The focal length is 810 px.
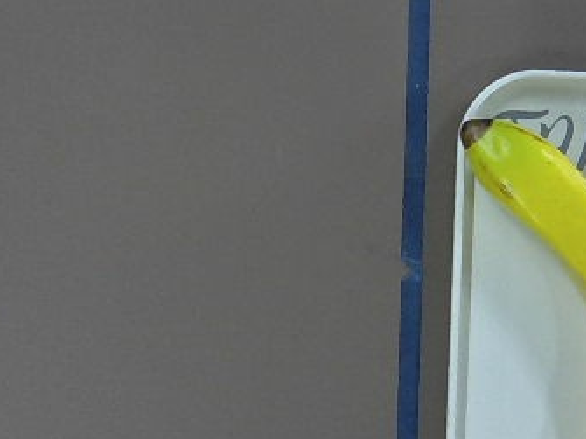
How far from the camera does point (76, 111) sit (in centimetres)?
36.6

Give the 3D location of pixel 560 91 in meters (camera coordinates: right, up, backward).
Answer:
(0.123, 0.059, -0.373)

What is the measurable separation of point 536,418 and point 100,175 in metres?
0.23

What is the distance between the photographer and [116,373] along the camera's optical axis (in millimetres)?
376

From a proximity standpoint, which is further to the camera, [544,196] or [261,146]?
[261,146]

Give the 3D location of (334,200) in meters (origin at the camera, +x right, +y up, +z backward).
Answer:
(0.019, 0.009, -0.375)

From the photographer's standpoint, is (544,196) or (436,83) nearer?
(544,196)

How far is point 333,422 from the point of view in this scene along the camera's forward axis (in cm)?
38.3

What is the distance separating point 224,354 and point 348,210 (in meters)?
0.09

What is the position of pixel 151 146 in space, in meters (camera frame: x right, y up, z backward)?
(-0.064, 0.033, -0.369)

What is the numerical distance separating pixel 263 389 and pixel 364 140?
0.405 feet

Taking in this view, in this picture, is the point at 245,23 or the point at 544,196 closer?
the point at 544,196

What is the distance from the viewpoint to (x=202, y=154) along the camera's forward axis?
1.214ft

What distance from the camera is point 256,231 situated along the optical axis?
0.37 m

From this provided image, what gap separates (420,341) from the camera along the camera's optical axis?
38.2 cm

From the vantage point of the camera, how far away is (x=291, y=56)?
0.37 m

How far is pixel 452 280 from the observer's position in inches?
14.99

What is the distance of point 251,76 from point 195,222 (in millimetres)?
72

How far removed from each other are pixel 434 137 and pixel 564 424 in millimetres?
148

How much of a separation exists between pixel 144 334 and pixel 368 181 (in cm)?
12.4

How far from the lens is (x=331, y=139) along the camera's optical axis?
1.222 feet
